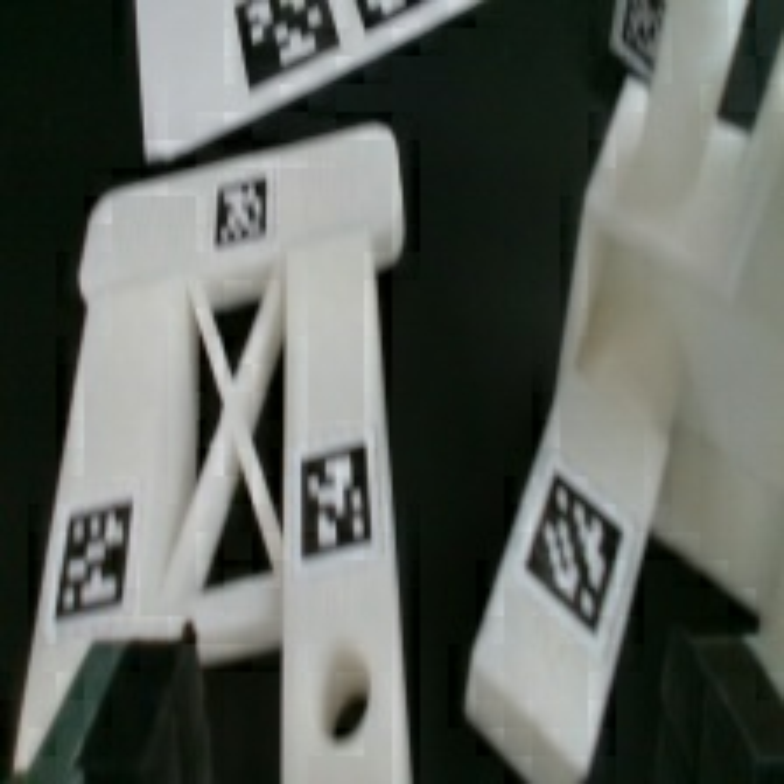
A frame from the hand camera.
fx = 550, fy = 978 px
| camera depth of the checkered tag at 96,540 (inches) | 6.5 |
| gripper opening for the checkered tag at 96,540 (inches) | 0.7 |
